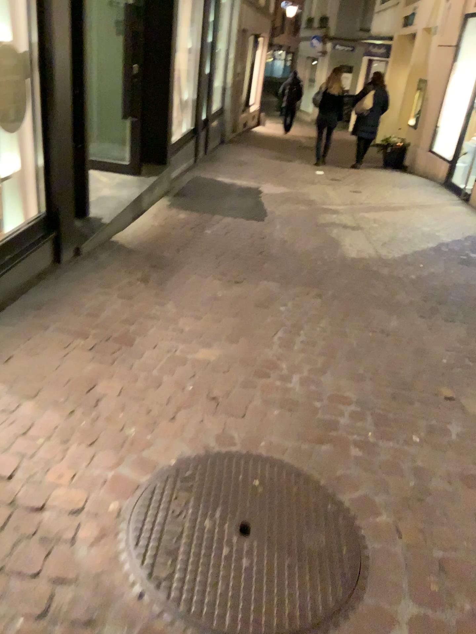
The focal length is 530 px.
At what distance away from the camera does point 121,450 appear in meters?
1.84

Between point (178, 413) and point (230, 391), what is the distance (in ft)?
0.96

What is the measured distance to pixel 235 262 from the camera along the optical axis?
3.97 metres

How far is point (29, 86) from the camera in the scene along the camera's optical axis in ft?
9.24

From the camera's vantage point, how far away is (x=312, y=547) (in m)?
1.55

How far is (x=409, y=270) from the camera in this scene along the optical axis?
14.6 ft

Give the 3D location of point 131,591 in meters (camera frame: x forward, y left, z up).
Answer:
(1.34, 0.27, -0.72)

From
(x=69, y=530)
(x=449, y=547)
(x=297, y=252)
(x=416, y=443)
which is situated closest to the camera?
(x=69, y=530)

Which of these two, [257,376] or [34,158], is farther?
[34,158]

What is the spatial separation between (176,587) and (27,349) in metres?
1.39

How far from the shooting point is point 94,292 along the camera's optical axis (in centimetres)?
307

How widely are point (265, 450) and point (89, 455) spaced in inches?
24.6

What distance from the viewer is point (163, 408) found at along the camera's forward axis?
2.11 meters

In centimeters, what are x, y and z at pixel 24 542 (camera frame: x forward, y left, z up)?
(144, 58, -63)

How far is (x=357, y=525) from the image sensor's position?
166 centimetres

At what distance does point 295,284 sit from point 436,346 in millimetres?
1076

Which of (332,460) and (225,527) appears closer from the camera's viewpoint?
(225,527)

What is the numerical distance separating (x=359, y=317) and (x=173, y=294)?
118cm

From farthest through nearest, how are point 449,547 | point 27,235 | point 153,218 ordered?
point 153,218 → point 27,235 → point 449,547

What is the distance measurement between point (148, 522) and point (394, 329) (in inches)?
83.9

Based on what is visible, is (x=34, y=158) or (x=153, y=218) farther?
(x=153, y=218)

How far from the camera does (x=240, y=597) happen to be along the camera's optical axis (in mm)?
1368

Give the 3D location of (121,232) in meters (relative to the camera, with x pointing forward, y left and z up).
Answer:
(4.21, 0.92, 0.62)
